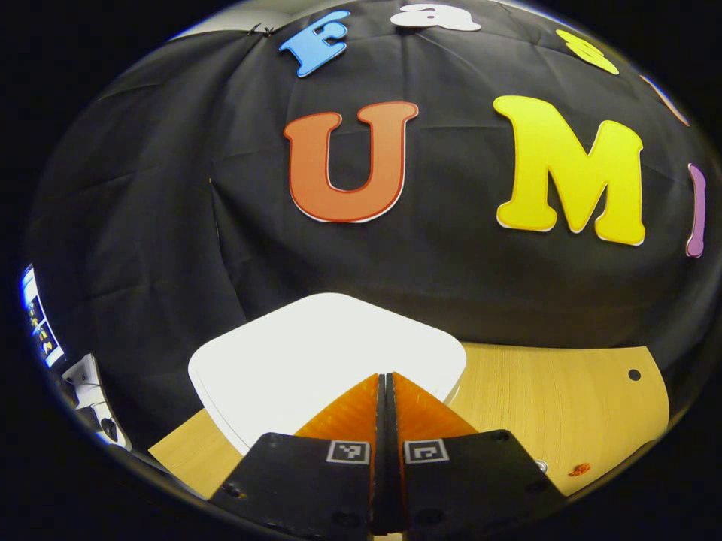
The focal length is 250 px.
Operator: Tell me how far into the scene the spot at x=337, y=308 sits, measured from the camera.
1) 262 millimeters
2) 152 millimeters
3) 51 millimeters
4) 88 millimeters
Robot: 1
Operator: please estimate depth for the spot at x=544, y=149
1) 131 millimeters
2) 273 millimeters
3) 91 millimeters
4) 190 millimeters
Robot: 2
Operator: the spot at x=335, y=141 vs the spot at x=200, y=322, which is further away
1) the spot at x=335, y=141
2) the spot at x=200, y=322
Robot: 2
Operator: the depth at the spot at x=510, y=355?
1) 747 millimeters
2) 459 millimeters
Robot: 2
Operator: Estimate how far from the lens the spot at x=226, y=354 is.
1) 197 millimeters
2) 377 millimeters
Robot: 1
Operator: Estimate the distance between the camera and the spot at x=523, y=234.
1) 220 millimeters
2) 137 millimeters
3) 352 millimeters
Robot: 3
